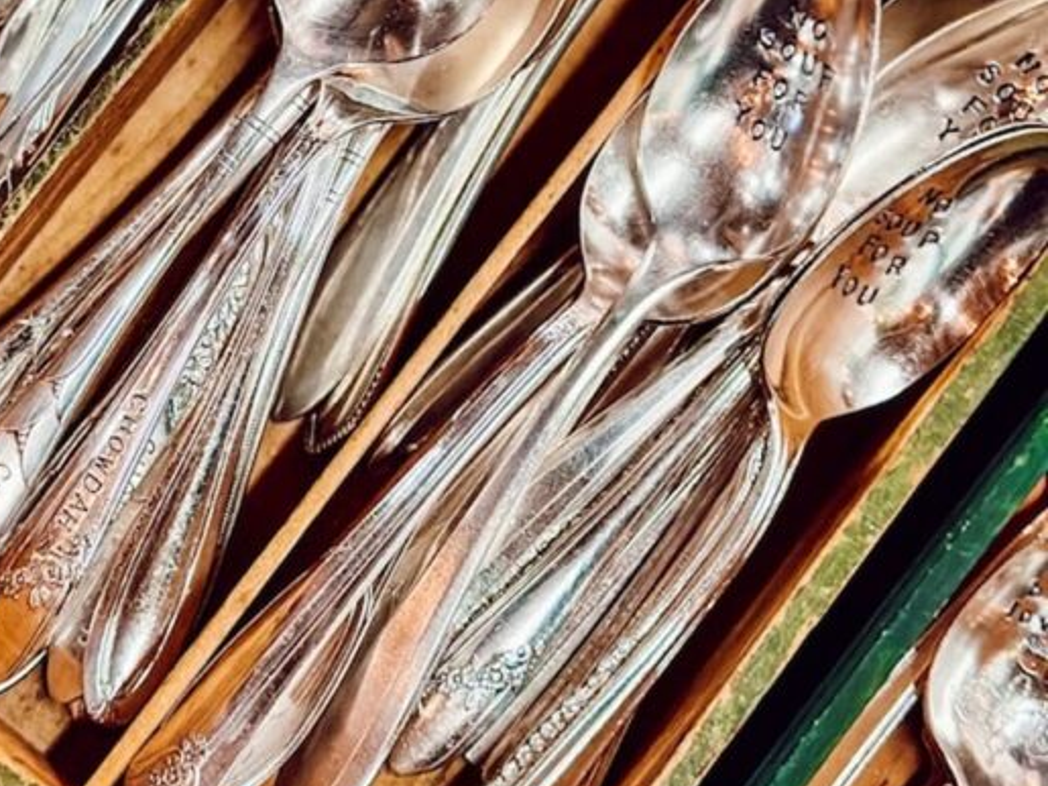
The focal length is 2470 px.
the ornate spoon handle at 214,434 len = 0.109 meters
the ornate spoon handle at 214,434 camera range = 0.412 meters
